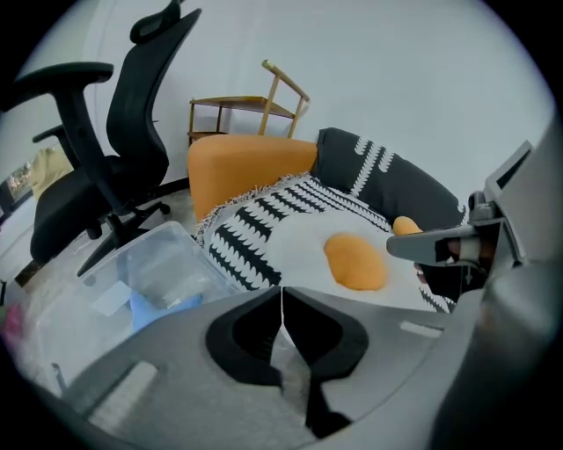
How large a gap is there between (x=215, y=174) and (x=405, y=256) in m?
0.313

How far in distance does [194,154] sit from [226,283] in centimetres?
29.1

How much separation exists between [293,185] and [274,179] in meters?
0.077

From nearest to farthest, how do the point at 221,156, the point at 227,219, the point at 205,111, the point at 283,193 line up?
the point at 221,156, the point at 227,219, the point at 283,193, the point at 205,111

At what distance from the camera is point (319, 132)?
0.581 metres

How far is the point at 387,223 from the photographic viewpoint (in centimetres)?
43.8

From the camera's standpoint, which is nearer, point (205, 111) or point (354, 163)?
point (354, 163)

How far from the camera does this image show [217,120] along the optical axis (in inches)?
32.09

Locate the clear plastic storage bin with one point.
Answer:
(149, 263)

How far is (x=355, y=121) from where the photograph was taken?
1.690ft

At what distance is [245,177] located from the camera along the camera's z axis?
1.015ft

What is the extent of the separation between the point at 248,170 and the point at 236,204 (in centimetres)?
8.8

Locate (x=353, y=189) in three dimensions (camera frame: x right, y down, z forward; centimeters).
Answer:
(33.0, -15.8, 56.5)

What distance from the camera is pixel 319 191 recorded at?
1.713ft

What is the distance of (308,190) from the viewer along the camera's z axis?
477 millimetres

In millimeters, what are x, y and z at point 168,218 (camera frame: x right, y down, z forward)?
(-719, -33, 704)

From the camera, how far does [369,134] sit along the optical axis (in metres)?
0.508

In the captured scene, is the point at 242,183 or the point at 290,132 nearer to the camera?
the point at 242,183
